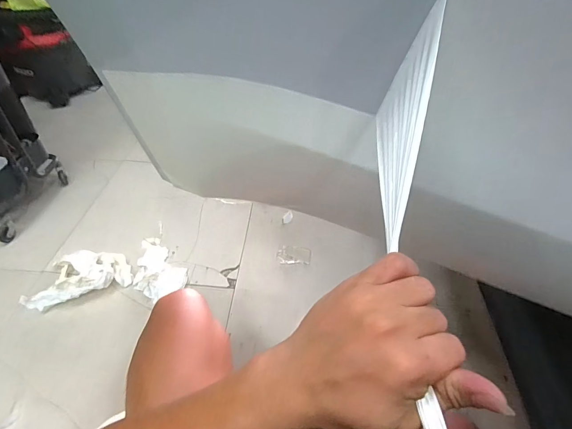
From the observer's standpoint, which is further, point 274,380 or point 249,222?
point 249,222

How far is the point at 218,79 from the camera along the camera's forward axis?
0.577m

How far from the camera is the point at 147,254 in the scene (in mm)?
1122

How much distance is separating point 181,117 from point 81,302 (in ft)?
2.389

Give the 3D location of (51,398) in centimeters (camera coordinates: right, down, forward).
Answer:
(-55.2, 43.3, 80.8)

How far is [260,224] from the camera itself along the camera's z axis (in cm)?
126.0

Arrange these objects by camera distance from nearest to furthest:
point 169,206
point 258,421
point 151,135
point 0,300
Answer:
1. point 258,421
2. point 151,135
3. point 0,300
4. point 169,206

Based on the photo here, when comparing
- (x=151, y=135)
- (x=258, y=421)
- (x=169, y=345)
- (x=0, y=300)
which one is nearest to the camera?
(x=258, y=421)

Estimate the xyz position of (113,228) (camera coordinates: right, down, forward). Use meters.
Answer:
(-0.612, 0.049, 1.207)

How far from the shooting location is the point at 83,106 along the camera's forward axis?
1770 mm

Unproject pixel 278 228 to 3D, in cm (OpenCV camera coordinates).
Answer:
(-2.7, 5.1, 124.7)

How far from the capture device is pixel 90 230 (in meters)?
1.191

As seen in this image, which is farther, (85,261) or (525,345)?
(85,261)

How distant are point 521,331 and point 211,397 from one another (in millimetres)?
522

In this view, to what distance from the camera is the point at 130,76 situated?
18.32 inches

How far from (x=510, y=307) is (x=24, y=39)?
86.01 inches

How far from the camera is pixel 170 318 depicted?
62.1 cm

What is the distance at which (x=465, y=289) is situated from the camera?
0.893 m

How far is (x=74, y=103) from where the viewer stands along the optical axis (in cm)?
182.6

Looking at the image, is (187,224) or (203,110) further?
(187,224)

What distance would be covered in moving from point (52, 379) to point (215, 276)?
1.542 ft

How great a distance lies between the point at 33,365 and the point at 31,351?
42 millimetres

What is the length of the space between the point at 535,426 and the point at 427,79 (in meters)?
0.489
